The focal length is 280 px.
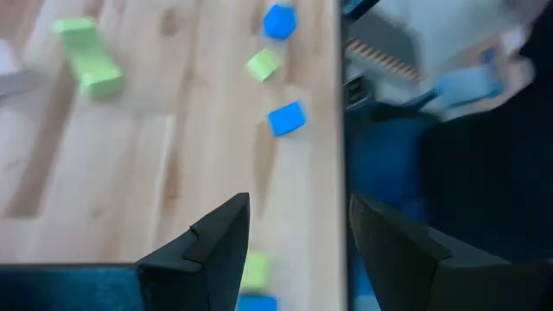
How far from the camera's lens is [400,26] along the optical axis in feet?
7.30

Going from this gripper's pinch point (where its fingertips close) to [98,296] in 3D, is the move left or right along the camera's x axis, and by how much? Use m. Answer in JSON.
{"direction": "left", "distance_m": 0.033}

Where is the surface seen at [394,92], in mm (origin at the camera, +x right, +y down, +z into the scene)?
(815, -465, 1961)

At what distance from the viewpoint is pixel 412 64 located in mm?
2178

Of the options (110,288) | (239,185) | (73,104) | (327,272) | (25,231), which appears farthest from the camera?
(327,272)

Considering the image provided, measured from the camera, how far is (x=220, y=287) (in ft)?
0.22

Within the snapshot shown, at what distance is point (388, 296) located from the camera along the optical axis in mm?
79

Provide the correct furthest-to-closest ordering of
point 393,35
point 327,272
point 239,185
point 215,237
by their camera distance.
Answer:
point 393,35
point 327,272
point 239,185
point 215,237

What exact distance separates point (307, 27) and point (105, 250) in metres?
0.39

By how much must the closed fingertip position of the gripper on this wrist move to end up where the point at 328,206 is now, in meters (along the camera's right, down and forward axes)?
(0.055, 0.044, 0.255)

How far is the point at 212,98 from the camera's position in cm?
31.6

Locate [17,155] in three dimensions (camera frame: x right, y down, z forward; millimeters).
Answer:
(-205, -2, 218)

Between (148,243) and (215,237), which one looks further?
(148,243)

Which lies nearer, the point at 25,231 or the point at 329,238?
the point at 25,231

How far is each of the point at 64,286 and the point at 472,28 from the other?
3.59 m

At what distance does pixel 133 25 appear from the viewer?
290mm

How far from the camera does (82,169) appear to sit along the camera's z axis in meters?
0.24

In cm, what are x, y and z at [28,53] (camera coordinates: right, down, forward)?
(-21.5, -8.9, 23.8)

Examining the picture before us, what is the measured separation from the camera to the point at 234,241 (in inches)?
3.10

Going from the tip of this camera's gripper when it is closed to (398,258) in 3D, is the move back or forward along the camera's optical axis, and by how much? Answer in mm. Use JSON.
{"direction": "back", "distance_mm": 36}

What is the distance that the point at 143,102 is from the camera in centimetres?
27.7

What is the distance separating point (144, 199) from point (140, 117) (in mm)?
79

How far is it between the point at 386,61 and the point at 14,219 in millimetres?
2168

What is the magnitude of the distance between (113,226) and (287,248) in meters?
0.18

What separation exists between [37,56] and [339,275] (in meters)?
0.38

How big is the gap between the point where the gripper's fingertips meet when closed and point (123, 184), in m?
0.21

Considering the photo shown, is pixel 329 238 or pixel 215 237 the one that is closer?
pixel 215 237
